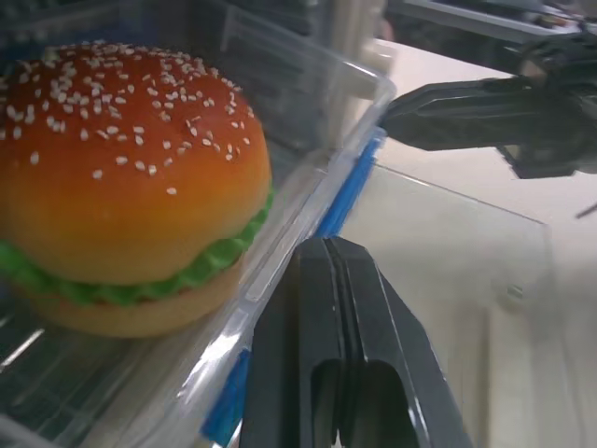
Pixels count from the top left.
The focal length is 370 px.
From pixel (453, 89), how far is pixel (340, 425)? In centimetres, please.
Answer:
about 17.2 cm
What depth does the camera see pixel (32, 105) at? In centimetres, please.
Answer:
about 11.8 cm
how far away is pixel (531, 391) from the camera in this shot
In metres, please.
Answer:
about 0.172 m
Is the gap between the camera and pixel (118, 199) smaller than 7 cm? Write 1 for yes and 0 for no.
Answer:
0
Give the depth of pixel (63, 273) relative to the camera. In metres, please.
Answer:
about 0.113 m
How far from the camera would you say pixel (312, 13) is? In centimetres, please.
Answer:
about 20.9 cm
